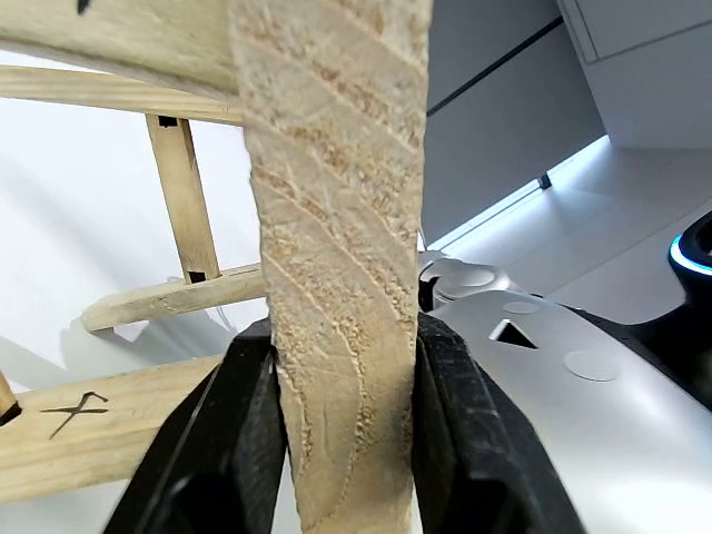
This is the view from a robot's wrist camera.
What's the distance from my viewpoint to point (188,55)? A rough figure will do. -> Its depth is about 7 cm.
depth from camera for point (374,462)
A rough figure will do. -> 7 cm or so.
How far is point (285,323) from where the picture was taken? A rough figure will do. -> It's roughly 6 cm from the lens.
